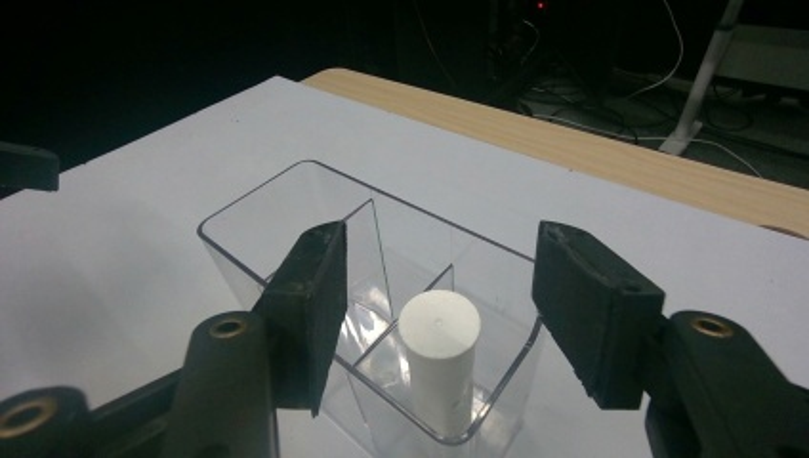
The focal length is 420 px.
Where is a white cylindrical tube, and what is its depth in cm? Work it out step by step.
Position in the image: (439, 319)
Edges: (409, 363), (472, 363)
Apparent span = 472 − 409 = 63 px
Real span ≈ 2.0 cm
Depth = focal length × real span / apparent span = 420 × 2.0 / 63 = 13.3 cm
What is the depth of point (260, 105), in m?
0.490
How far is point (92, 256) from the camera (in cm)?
31.3
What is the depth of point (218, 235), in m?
0.170
